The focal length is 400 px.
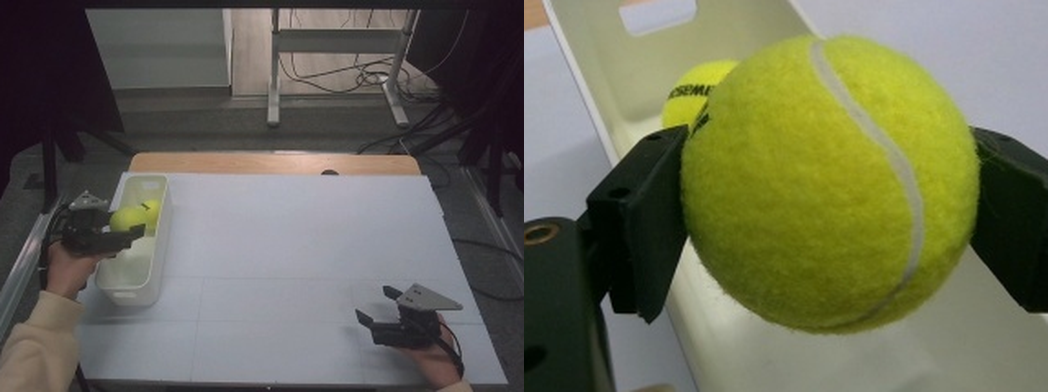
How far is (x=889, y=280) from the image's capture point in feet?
0.253

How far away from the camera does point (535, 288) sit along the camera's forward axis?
0.062 meters

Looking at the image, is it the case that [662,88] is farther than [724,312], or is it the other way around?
[662,88]

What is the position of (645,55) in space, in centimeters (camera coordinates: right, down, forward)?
(-8.3, -8.3, 23.4)

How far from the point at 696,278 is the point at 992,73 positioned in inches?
9.96

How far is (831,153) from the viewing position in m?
0.073

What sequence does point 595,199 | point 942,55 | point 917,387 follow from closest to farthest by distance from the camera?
point 595,199 < point 917,387 < point 942,55

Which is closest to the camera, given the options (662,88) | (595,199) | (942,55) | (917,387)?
(595,199)

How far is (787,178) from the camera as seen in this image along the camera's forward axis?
0.074 m

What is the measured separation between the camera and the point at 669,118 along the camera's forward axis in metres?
0.200

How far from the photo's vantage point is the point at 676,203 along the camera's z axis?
0.312 feet

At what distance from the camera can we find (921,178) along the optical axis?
0.244 feet

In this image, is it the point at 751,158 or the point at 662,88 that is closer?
the point at 751,158

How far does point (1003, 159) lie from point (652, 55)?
8.29 inches

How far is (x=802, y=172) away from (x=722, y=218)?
0.021m

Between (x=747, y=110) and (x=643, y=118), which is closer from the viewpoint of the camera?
(x=747, y=110)

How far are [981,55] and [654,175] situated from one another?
29.6cm

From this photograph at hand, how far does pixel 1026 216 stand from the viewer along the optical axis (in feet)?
0.265

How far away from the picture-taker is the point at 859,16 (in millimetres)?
312

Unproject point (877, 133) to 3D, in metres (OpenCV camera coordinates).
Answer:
(0.017, -0.012, 0.073)

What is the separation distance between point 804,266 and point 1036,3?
1.233 feet

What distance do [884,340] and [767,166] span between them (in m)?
0.154

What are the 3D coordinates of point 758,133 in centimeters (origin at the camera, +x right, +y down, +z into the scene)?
(-0.5, -1.2, 7.7)
